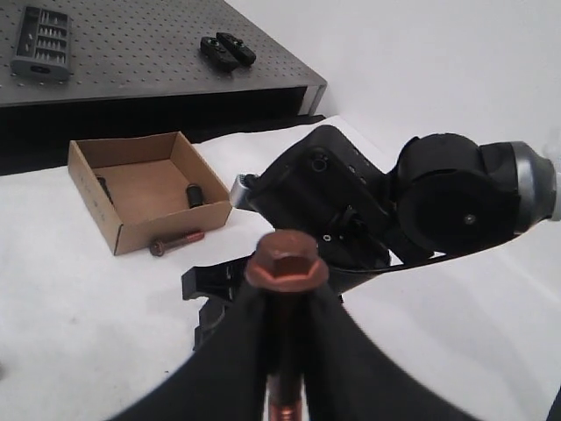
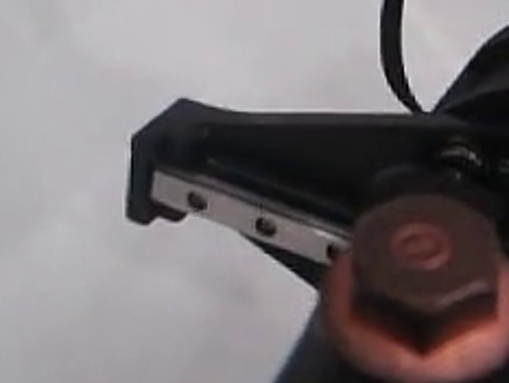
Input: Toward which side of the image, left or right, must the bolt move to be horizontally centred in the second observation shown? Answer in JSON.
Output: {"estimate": "left"}
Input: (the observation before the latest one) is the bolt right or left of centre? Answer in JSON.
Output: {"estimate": "left"}
